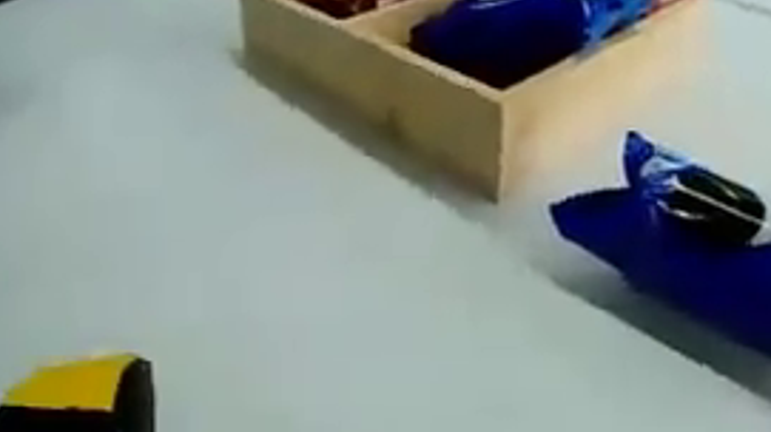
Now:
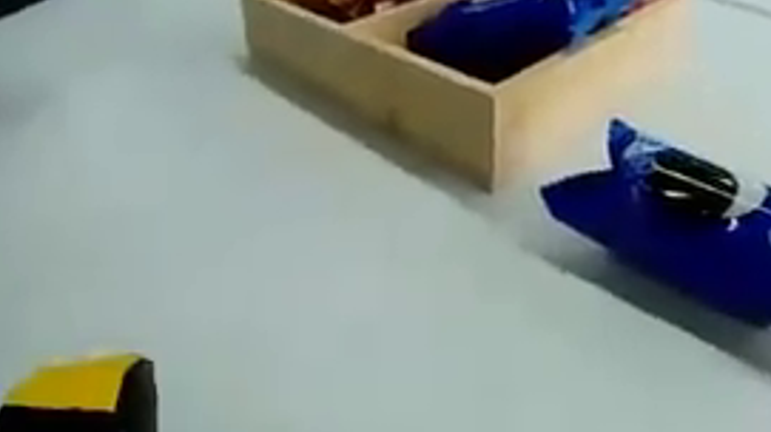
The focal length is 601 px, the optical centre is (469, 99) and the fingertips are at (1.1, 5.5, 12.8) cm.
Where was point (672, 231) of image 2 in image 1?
[693, 257]
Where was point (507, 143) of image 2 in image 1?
[515, 150]
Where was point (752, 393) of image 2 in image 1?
[765, 426]
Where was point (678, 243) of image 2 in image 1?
[699, 269]
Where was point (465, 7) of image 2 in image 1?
[472, 3]
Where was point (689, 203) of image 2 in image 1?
[712, 226]
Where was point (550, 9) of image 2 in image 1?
[563, 8]
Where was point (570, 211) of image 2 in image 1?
[581, 230]
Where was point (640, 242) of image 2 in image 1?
[658, 267]
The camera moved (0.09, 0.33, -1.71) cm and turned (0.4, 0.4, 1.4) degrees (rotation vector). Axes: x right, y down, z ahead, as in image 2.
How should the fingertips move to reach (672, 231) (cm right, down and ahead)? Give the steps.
Match in image 1: (693, 257)
Lens distortion: large, but it has little effect on this depth
Without the rotation = (693, 257) rotated by (-0.4, -0.4, -1.4) degrees = (692, 256)
Disparity in y = 256 - 231 = 25 px
Pixels from centre = 256 - 99 = 157 px
Depth = (focal length · move down - pixels from centre · move ahead) / disparity = (601 · 0.33 - 157 · (-1.71)) / 25 = (198.33 - (-268.47)) / 25 = 466.8 / 25 = 18.7 cm
Right of the camera ≈ 6.7 cm
Down from the camera ≈ 4.4 cm
Offset = (right, down, depth) - fingertips = (6.7, 4.4, 18.7) - (1.1, 5.5, 12.8) = (5.6, -1.1, 5.9) cm
Would closing now pinch that exact spot? no
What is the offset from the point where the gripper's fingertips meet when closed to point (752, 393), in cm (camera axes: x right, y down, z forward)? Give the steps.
Match in image 1: (765, 426)
Lens distortion: too large to triangulate
Estimated depth ≈ 15.4 cm
Right of the camera ≈ 8.7 cm
Down from the camera ≈ 9.1 cm
Offset = (right, down, depth) - fingertips = (8.7, 9.1, 15.4) - (1.1, 5.5, 12.8) = (7.6, 3.6, 2.6) cm
Would closing now pinch that exact spot? no
